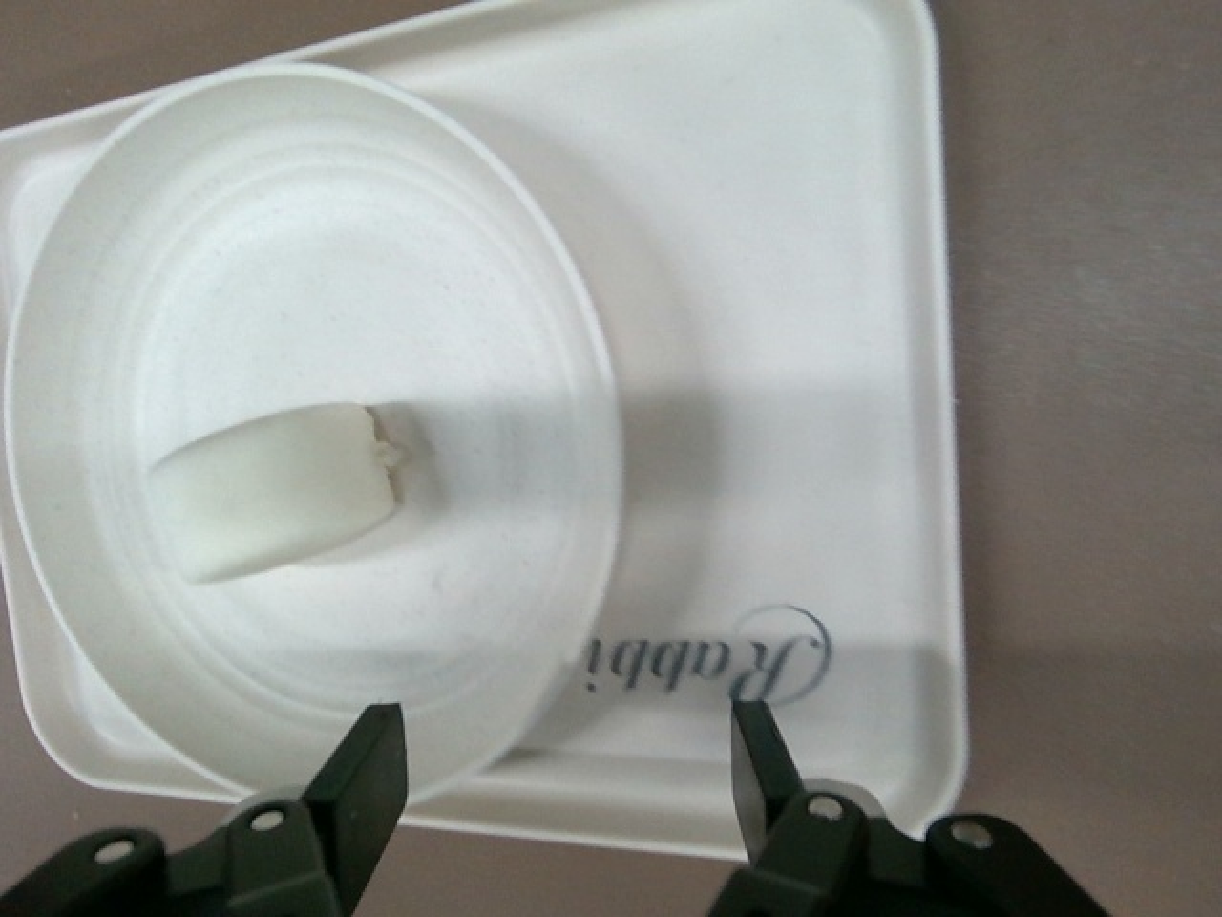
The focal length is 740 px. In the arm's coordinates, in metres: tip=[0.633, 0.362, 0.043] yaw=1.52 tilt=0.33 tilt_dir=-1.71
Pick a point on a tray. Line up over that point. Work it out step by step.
Tray: at (732, 157)
Spot straight below the gripper: (621, 668)
Error right in the picture: about 0.031 m
Error up in the picture: about 0.131 m
Picture right, in the arm's axes = (cos(yaw), sin(yaw)) = (cos(1.52), sin(1.52)) = (0.051, 0.999)
Picture up, in the arm's axes = (-sin(yaw), cos(yaw)) = (-0.999, 0.051)
Move = error right * picture right + error up * picture up = 0.031 * (0.051, 0.999) + 0.131 * (-0.999, 0.051) = (-0.129, 0.038) m
Target = tip + move = (0.633, 0.362) + (-0.129, 0.038) = (0.504, 0.400) m
Length of the move = sqrt((-0.129)^2 + 0.038^2) = 0.134 m
Lined up to begin with (within 0.02 m)? 0.134 >= 0.02, so no
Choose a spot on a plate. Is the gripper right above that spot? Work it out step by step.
Plate: at (291, 237)
Spot straight below the gripper: (621, 668)
Error right in the picture: about -0.098 m
Error up in the picture: about 0.122 m
Picture right, in the arm's axes = (cos(yaw), sin(yaw)) = (cos(1.52), sin(1.52)) = (0.051, 0.999)
Picture up, in the arm's axes = (-sin(yaw), cos(yaw)) = (-0.999, 0.051)
Move = error right * picture right + error up * picture up = -0.098 * (0.051, 0.999) + 0.122 * (-0.999, 0.051) = (-0.127, -0.092) m
Target = tip + move = (0.633, 0.362) + (-0.127, -0.092) = (0.506, 0.270) m
Length of the move = sqrt((-0.127)^2 + (-0.092)^2) = 0.157 m
Lined up (within 0.02 m)? 0.157 >= 0.02, so no
